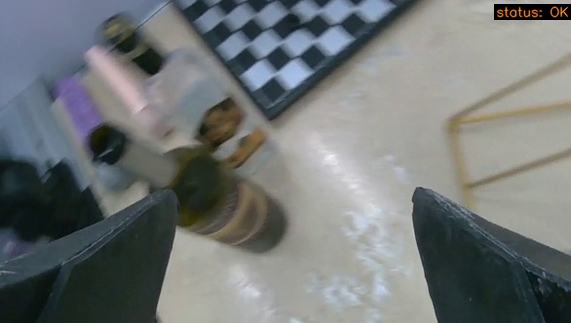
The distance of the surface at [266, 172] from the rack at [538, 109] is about 0.33m.
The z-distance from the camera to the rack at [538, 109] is 0.47m.
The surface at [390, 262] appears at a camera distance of 0.47m.
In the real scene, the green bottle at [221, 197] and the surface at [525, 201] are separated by 0.33m, point to point.
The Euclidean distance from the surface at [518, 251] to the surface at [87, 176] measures 0.66m.
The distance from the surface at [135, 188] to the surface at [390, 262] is 0.37m.
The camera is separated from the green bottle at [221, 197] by 0.36m.
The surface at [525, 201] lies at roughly 0.45m from the camera.
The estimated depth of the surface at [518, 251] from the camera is 0.09m.
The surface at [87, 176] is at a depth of 0.65m.
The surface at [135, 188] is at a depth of 0.61m.
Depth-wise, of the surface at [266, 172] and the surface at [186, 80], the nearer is the surface at [186, 80].
